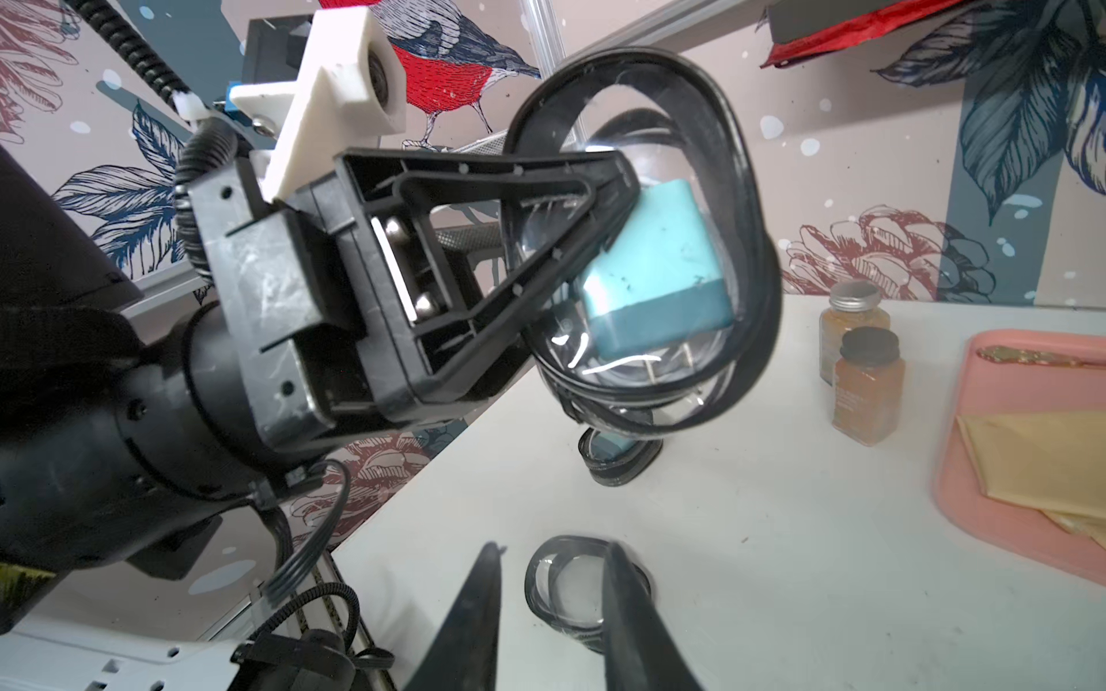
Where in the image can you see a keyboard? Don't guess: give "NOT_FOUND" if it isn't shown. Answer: NOT_FOUND
